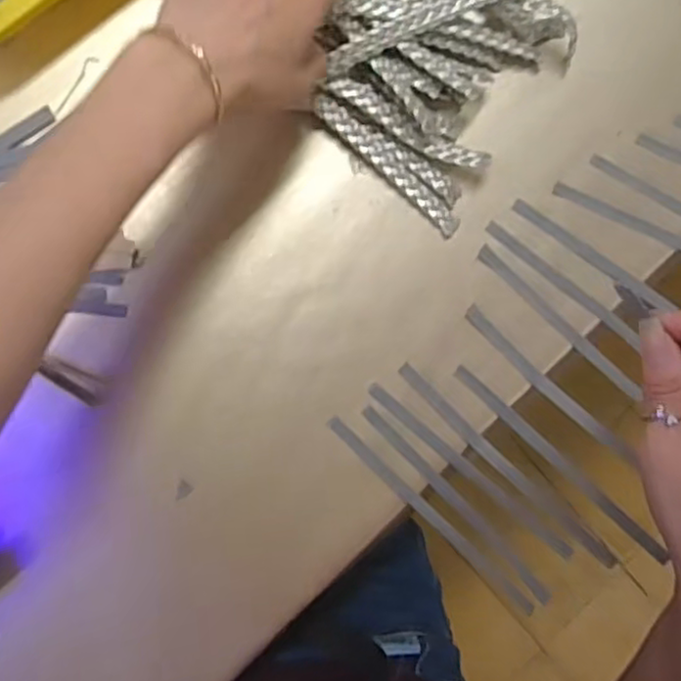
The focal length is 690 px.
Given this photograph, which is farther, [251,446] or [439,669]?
[439,669]

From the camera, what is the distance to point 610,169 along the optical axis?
446 mm

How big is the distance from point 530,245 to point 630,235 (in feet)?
0.222

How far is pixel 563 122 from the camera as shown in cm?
44.0

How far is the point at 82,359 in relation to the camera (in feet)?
1.298

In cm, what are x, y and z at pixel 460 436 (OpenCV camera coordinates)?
(7.4, 6.0, 42.8)

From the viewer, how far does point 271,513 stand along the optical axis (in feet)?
1.348

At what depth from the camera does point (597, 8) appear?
0.443 meters

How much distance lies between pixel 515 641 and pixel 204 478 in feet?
3.133

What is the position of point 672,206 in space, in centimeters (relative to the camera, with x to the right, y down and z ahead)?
(21.6, -8.7, 45.2)

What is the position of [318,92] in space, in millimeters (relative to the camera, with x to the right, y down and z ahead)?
(-13, -146, 409)

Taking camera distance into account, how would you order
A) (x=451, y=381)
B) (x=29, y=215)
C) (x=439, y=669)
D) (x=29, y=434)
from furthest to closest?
(x=439, y=669) → (x=451, y=381) → (x=29, y=434) → (x=29, y=215)

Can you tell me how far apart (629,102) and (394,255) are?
0.604ft

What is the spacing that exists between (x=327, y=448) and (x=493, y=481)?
4.16 inches

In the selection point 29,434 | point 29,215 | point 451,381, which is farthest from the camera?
point 451,381

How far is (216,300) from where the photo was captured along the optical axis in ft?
1.352

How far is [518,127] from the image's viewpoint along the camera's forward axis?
17.21 inches

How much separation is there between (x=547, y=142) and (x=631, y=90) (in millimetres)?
66

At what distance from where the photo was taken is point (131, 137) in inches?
11.41

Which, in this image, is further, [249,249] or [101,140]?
[249,249]

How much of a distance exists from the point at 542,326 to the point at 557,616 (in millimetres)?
880

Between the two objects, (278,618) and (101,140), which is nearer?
(101,140)

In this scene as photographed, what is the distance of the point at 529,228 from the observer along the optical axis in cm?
43.9
